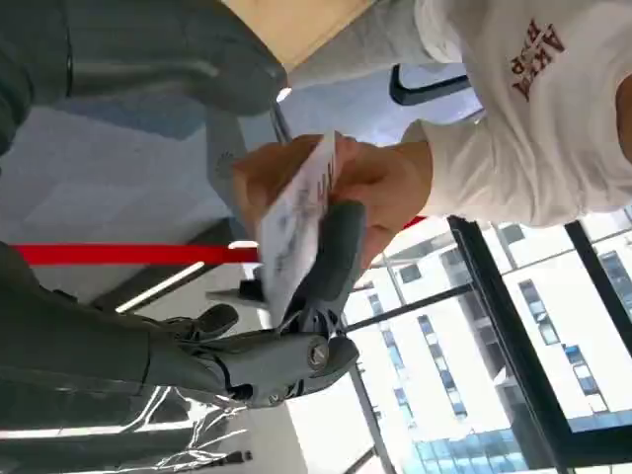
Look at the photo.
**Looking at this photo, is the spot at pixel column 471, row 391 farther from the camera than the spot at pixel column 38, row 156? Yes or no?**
Yes.

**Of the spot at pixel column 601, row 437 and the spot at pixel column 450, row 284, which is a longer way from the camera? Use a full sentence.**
Ranking the spot at pixel column 601, row 437 and the spot at pixel column 450, row 284 by depth, the farther comes out as the spot at pixel column 450, row 284.

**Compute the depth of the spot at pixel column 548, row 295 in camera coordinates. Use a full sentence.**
The image puts the spot at pixel column 548, row 295 at a depth of 3.05 m.

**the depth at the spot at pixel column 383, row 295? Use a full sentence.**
The camera sees the spot at pixel column 383, row 295 at a depth of 3.71 m.

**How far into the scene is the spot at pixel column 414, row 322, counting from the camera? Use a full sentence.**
Seen from the camera, the spot at pixel column 414, row 322 lies at a depth of 3.51 m.

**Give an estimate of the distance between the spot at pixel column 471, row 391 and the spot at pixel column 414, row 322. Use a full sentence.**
Between the spot at pixel column 471, row 391 and the spot at pixel column 414, row 322, the distance is 0.64 m.

